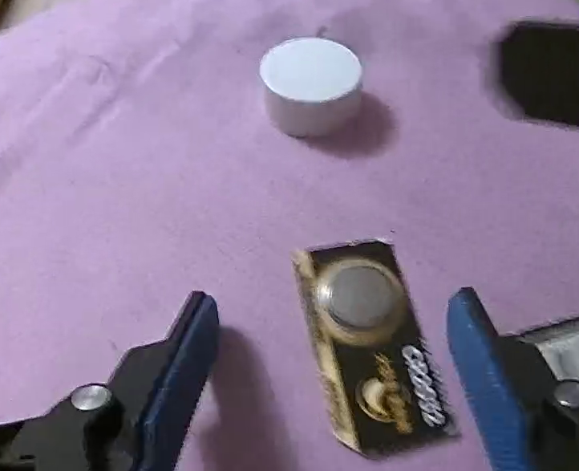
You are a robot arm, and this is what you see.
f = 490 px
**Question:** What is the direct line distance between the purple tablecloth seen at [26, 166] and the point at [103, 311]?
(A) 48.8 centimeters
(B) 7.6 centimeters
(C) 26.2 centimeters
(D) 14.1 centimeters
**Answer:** B

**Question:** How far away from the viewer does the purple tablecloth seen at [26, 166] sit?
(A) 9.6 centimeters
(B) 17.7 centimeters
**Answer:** B

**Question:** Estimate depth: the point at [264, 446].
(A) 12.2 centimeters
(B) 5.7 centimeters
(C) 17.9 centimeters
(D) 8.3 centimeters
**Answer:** A

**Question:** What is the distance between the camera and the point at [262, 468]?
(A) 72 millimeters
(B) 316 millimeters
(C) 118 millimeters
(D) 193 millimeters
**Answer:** C

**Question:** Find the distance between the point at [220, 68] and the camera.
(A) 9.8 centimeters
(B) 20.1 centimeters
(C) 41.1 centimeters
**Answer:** B

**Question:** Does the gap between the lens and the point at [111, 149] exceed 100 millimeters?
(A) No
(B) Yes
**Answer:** B

